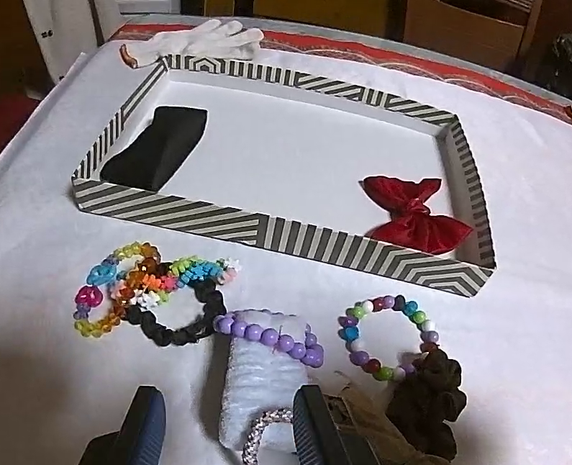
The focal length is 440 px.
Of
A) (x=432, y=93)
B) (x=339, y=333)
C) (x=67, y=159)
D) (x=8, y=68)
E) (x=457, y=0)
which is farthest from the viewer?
(x=457, y=0)

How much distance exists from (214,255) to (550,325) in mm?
290

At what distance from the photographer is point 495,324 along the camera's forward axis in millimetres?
320

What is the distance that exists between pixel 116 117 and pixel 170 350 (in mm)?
221

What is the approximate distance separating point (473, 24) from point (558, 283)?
0.836 metres

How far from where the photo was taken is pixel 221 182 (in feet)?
1.221

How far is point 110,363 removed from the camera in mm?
249

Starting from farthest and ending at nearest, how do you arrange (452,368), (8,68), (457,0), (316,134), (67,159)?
(457,0) > (8,68) > (316,134) > (67,159) > (452,368)

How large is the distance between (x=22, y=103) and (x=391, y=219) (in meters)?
1.039

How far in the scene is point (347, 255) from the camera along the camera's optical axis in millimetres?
319

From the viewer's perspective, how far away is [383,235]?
0.341 metres

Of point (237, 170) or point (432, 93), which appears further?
point (432, 93)

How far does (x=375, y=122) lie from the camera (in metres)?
0.478

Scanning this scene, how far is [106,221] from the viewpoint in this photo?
0.328m

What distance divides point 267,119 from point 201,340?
0.845 feet

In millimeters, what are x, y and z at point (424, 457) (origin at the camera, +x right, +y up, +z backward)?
(81, -121, -214)

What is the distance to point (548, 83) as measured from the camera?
35.40 inches

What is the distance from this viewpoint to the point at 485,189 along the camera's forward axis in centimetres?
44.0

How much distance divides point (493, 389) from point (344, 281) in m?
0.138

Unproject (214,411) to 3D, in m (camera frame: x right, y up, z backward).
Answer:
(-0.041, -0.104, -0.242)

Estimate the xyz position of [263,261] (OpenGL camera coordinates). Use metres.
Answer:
(-0.016, -0.021, -0.324)

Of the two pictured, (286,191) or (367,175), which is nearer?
(286,191)

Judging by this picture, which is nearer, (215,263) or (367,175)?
(215,263)
